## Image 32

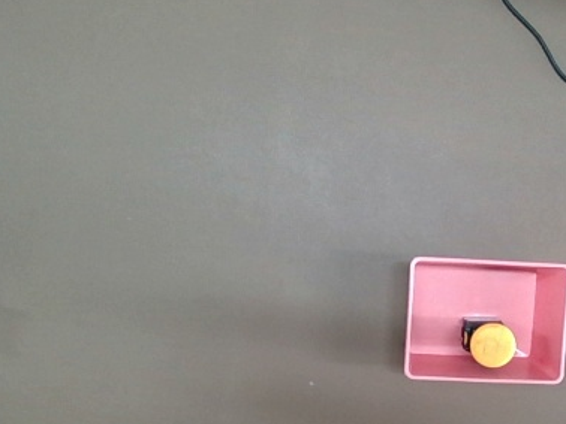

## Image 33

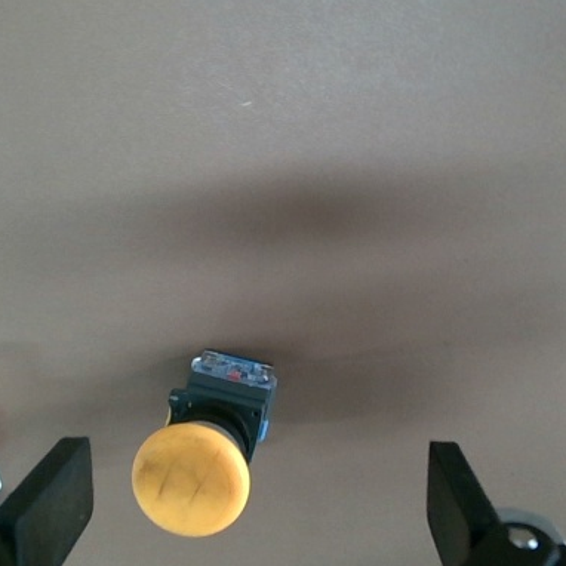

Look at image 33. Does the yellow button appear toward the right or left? Left.
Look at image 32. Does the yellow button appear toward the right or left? Right.
